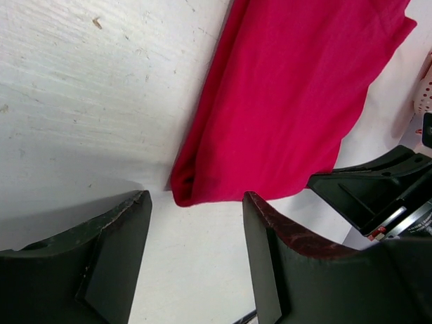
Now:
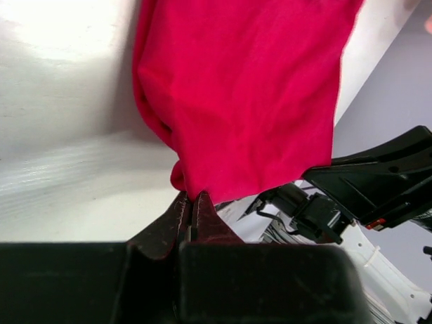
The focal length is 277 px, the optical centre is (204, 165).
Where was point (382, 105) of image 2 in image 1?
hidden
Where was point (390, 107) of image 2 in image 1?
hidden
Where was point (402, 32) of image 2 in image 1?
hidden
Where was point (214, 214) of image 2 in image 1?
on the gripper
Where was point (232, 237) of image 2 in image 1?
on the gripper
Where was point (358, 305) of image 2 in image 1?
on the gripper
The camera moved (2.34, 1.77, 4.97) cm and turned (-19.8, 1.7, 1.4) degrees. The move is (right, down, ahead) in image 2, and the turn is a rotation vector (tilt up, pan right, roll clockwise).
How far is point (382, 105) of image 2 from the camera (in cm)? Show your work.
Same point in image 1: hidden, so can't triangulate
Depth ≈ 67.6 cm
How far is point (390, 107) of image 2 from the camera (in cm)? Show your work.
Same point in image 1: hidden, so can't triangulate
Depth ≈ 66.8 cm
